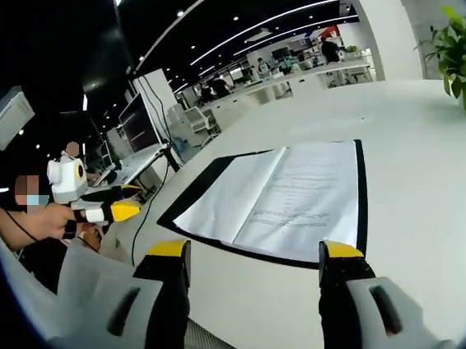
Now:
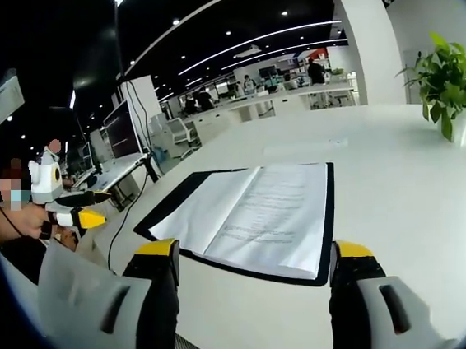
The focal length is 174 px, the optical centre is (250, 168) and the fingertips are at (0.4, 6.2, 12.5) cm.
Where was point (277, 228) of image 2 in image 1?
[309, 210]
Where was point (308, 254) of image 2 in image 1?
[345, 238]
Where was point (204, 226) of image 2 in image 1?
[232, 213]
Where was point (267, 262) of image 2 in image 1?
[302, 247]
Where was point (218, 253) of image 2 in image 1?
[248, 240]
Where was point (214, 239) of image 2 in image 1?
[243, 226]
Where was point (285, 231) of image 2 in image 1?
[318, 213]
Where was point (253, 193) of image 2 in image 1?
[281, 175]
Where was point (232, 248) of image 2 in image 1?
[263, 235]
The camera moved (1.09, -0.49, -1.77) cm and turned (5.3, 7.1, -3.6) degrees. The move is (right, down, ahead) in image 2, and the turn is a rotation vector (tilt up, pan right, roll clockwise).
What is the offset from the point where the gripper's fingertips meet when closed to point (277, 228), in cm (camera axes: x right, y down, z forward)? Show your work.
In image 1: (309, 210)
Lens distortion: small
With the camera's turn undone = (309, 210) rotated by (-5.3, -7.1, 3.6) degrees = (284, 229)
Parallax in x = 284 − 277 = 7 px, too small to triangulate
Depth ≈ 27.2 cm
Right of the camera ≈ 4.4 cm
Down from the camera ≈ 9.9 cm
Offset = (right, down, depth) − fingertips = (4.4, 9.9, 27.2) − (0.4, 6.2, 12.5) = (4.0, 3.7, 14.7) cm
Between the fingers? no
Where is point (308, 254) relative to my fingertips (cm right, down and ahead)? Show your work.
In image 1: (345, 238)
Lens distortion: too large to triangulate
Depth ≈ 20.4 cm
Right of the camera ≈ 7.8 cm
Down from the camera ≈ 11.7 cm
Offset = (right, down, depth) − fingertips = (7.8, 11.7, 20.4) − (0.4, 6.2, 12.5) = (7.4, 5.5, 7.9) cm
Between the fingers? no
